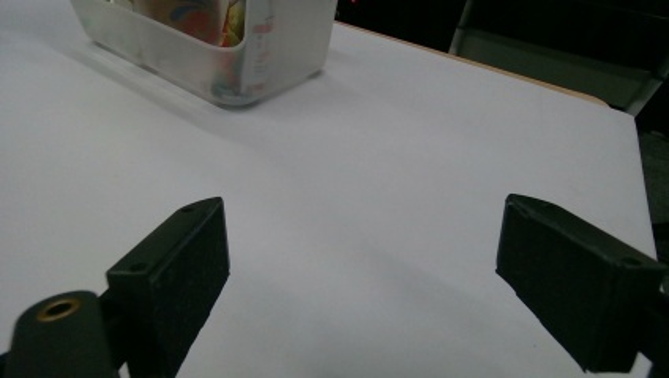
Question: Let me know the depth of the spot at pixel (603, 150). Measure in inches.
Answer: Estimated at 11.4 in.

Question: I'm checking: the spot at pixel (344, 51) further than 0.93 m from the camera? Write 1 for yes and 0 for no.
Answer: 0

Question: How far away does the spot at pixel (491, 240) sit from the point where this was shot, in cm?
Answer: Approximately 19.8 cm.

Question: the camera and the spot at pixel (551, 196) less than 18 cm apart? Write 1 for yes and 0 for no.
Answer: 0

